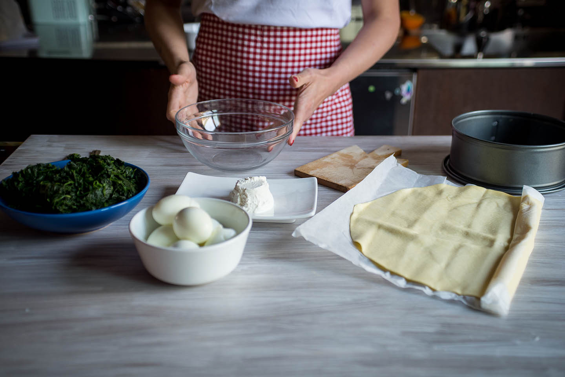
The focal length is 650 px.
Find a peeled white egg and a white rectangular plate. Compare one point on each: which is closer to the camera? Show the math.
Peeled white egg: pixel (171, 208), depth ~ 81.5 cm
White rectangular plate: pixel (281, 191), depth ~ 102.6 cm
Compare the depths: 81.5 < 102.6
Closer: peeled white egg
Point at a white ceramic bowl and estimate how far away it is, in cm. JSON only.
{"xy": [196, 257], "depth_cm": 76.8}
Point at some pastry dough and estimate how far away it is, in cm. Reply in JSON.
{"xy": [438, 234], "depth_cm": 90.0}
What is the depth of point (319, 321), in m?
0.767
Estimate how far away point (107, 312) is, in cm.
77.4
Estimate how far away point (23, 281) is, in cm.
82.0
